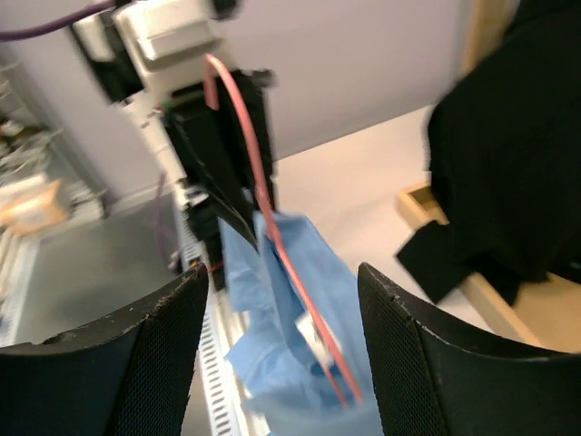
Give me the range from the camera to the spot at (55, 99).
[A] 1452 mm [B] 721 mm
[B]
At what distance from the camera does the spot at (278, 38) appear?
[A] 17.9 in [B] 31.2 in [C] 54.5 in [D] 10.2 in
[B]
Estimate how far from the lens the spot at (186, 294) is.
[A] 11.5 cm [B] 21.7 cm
[A]
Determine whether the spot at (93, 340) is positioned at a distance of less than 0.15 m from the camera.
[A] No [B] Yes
[B]
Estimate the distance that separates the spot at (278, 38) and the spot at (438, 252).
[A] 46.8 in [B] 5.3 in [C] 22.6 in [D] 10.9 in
[C]
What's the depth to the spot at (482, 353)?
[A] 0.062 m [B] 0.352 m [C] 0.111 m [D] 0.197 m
[A]
